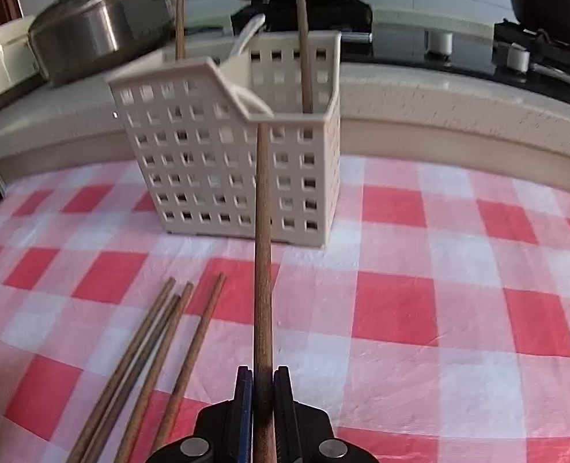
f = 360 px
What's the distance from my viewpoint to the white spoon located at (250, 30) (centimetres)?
Estimated at 24.3 cm.

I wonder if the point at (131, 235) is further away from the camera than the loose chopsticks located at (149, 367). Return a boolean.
true

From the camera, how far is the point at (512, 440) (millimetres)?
Depth: 143 mm.

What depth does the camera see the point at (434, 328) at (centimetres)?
That's 20.8 cm.

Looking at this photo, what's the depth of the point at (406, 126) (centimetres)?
The camera is 33.7 cm from the point at (406, 126).

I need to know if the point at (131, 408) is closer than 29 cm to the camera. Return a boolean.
true

